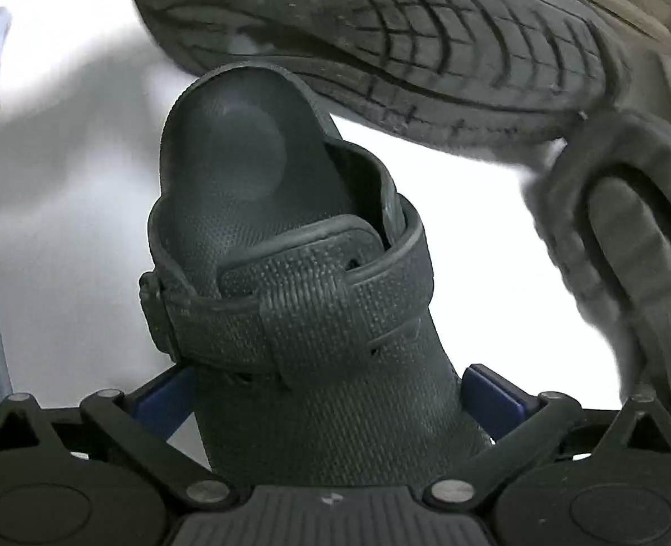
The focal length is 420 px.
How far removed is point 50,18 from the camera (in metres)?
0.287

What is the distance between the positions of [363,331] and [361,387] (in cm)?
1.5

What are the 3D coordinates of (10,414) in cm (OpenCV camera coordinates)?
(-7.1, 3.1, 6.7)

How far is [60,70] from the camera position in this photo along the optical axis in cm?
26.1

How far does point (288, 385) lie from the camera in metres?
0.098

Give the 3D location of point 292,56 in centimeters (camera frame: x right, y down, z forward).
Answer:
(-2.5, -12.7, 22.2)

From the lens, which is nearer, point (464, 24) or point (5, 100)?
point (464, 24)

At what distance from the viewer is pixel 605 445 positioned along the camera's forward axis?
0.062m

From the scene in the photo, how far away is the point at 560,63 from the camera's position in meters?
0.158

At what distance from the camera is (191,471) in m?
0.062

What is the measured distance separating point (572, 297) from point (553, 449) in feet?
0.555

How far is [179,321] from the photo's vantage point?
4.13 inches

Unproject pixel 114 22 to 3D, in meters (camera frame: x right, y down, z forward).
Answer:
(-0.189, -0.214, 0.274)

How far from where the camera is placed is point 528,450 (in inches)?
2.65

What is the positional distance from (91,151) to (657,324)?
1.134 ft

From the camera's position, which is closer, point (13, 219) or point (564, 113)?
point (564, 113)

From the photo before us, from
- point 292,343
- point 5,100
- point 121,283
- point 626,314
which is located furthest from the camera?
point 5,100

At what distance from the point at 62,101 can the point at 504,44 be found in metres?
0.302

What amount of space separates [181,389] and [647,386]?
237 millimetres

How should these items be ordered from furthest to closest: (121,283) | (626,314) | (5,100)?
(5,100), (121,283), (626,314)

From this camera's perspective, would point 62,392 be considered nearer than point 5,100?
Yes

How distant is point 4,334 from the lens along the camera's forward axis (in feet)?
0.665

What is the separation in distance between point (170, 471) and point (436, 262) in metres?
0.179
